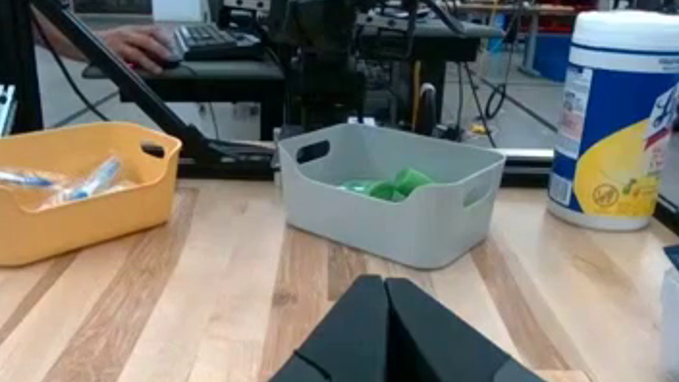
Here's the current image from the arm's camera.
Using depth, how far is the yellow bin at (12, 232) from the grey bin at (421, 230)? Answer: 339 mm.
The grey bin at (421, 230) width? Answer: 203 mm.
